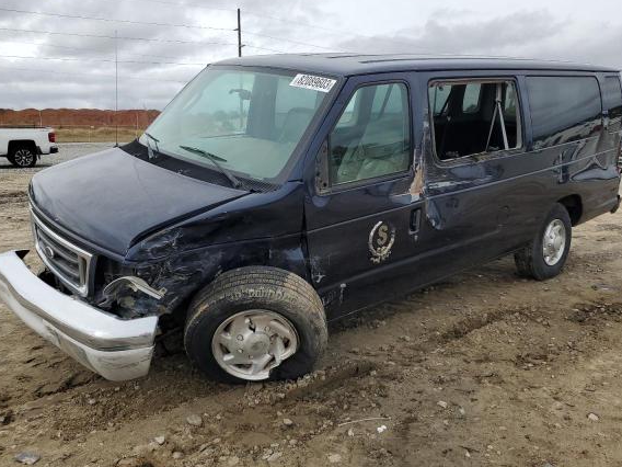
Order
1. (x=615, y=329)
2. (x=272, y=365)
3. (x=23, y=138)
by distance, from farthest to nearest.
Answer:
(x=23, y=138), (x=615, y=329), (x=272, y=365)

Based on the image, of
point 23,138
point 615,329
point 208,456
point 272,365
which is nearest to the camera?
point 208,456

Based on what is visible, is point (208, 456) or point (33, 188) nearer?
point (208, 456)

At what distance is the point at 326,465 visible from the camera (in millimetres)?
2875

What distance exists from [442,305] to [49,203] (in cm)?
322

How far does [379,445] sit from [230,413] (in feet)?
2.75

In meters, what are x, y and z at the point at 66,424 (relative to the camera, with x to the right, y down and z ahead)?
(-1.31, 1.02, 3.14)

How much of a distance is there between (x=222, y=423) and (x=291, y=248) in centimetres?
104

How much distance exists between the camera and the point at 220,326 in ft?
10.4

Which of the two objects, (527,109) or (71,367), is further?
(527,109)

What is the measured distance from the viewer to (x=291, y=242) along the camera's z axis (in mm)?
3427

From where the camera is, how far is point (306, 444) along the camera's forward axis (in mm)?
3030

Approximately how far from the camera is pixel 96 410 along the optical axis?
326 centimetres

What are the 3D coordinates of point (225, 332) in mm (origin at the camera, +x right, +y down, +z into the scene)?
(-482, 556, 3286)

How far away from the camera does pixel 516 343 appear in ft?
14.3

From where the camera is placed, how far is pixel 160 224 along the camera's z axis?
9.82 ft

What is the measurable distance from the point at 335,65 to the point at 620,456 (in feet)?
9.20

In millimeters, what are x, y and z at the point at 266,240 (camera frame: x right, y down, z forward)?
(-252, 40, 3330)

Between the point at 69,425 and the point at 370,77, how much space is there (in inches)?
107

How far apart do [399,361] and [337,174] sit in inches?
53.7

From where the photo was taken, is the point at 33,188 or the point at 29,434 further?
the point at 33,188

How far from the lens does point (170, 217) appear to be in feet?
9.97

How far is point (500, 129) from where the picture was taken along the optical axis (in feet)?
15.9
